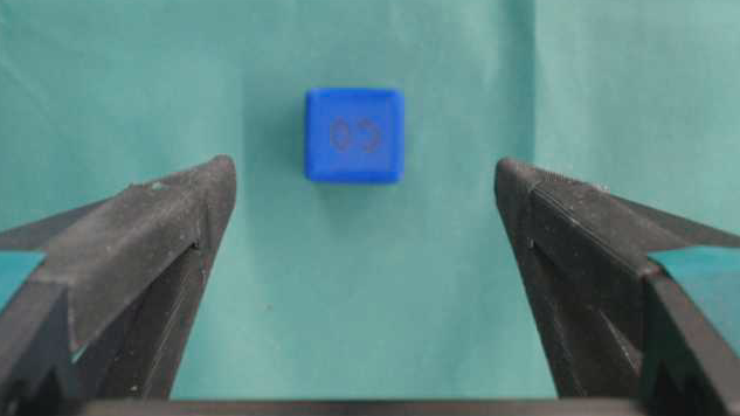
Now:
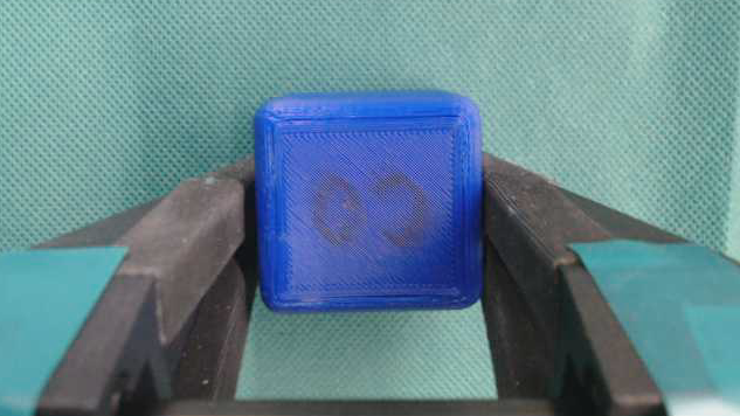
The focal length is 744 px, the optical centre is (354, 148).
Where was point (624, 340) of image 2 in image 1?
on the gripper
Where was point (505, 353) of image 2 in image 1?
on the gripper
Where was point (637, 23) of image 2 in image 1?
[482, 68]
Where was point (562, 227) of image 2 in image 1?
on the gripper
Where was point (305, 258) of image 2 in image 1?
[323, 165]
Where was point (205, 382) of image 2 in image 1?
on the gripper
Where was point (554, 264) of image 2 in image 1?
on the gripper
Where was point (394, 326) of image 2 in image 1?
[366, 222]
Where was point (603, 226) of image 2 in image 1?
on the gripper
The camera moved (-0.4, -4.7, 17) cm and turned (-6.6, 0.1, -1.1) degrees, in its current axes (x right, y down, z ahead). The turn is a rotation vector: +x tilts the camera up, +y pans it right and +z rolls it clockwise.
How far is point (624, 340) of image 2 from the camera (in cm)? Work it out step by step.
In image 1: it moves with the camera, so can't triangulate
Depth ≈ 8.4 cm
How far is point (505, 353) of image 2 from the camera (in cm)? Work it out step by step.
In image 1: it moves with the camera, so can't triangulate
Depth ≈ 12.3 cm
